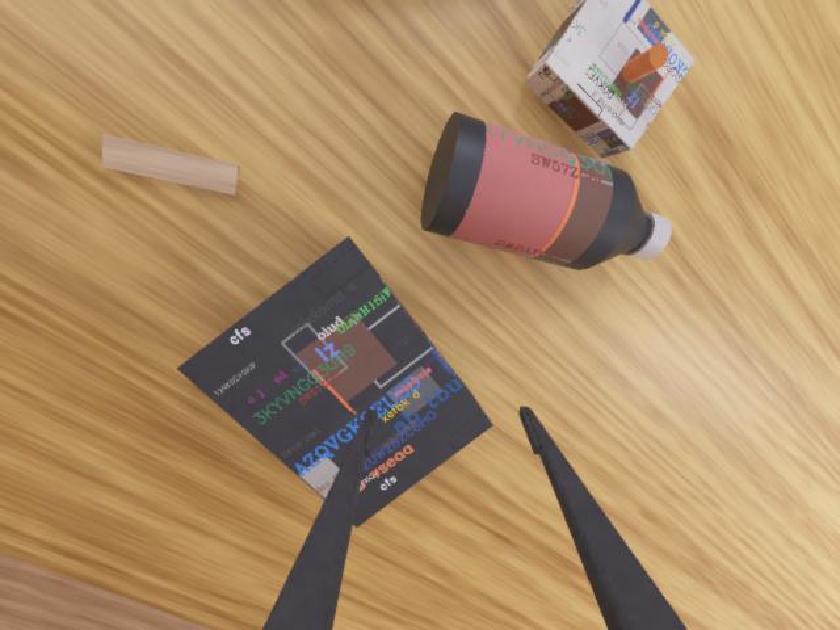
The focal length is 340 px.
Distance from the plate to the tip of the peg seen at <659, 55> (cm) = 2.0
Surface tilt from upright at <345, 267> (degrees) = 90
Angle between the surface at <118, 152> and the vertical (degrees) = 90
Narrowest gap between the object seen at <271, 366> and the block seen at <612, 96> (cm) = 15.3
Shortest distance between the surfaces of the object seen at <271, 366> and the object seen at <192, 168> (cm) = 5.9
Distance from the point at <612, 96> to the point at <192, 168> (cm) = 25.6
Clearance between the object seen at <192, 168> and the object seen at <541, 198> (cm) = 11.4
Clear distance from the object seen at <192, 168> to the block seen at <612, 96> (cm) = 18.9
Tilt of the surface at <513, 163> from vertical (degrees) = 73
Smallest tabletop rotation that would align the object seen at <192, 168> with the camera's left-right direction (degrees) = 12
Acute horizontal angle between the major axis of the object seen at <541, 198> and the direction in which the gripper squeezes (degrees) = 15
